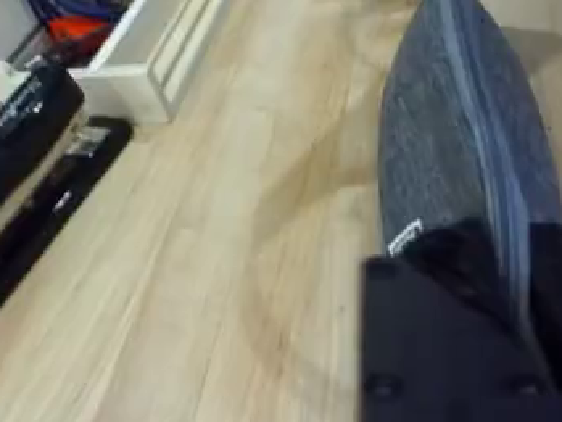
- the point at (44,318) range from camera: 32cm
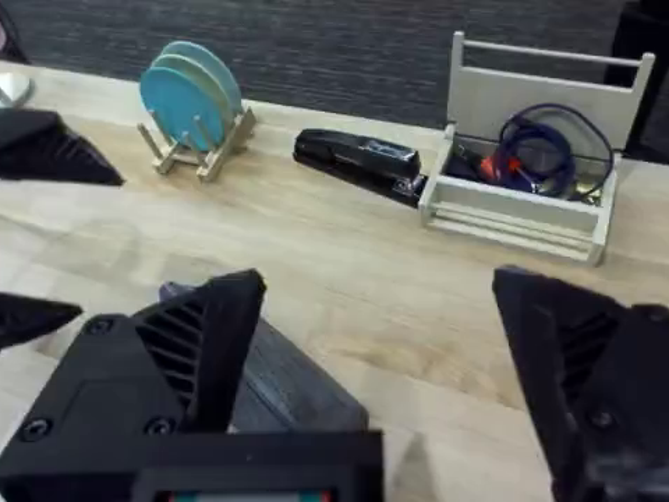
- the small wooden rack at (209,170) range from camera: 65cm
